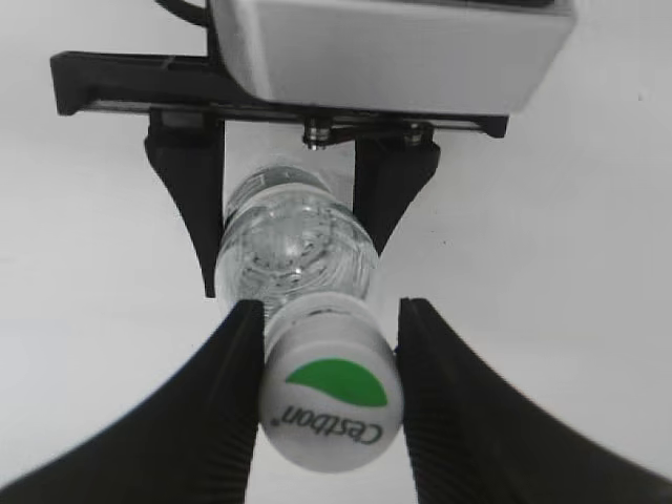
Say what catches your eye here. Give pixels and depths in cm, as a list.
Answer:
- white cap (329, 400): 10.3 cm

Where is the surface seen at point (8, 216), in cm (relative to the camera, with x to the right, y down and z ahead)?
(-16.4, -0.8, 25.9)

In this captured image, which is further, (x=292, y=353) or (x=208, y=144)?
(x=208, y=144)

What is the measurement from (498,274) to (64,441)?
26.2 centimetres

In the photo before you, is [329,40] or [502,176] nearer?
[329,40]

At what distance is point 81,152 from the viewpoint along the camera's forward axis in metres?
0.257

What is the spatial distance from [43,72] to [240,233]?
0.157 metres

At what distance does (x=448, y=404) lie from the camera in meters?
0.080

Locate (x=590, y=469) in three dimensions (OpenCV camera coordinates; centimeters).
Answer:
(2.9, 2.8, 6.0)

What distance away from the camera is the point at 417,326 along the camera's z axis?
103 millimetres

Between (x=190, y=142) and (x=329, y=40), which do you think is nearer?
(x=329, y=40)

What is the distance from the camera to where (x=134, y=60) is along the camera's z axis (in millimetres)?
170

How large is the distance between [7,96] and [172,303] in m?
0.128

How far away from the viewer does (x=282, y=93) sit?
3.98 inches

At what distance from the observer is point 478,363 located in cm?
9.0

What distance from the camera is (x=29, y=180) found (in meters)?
0.257

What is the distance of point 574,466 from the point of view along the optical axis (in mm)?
61

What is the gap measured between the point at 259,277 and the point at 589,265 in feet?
0.762
